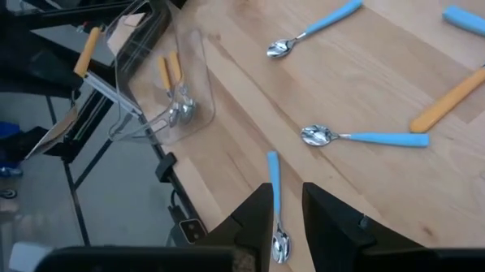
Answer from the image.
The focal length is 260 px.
Is the gripper lined up with the blue-handled spoon at pixel (280, 47) to within 3 cm?
No.
In the wrist-mounted camera's picture, how far above or below the tool's aim does the light-blue plastic handle at pixel (342, 12) appear in centimeters? A rough figure will do. Positive means up.
+11
Distance of the blue-handled spoon at pixel (280, 47) from the lens in centimeters? A rough figure will do.
41
Whether the light-blue plastic handle at pixel (342, 12) is to the gripper's right.
Yes.
How far into the scene is the light-blue plastic handle at pixel (342, 12), counting from the camera in centimeters? A rough figure will do.
38
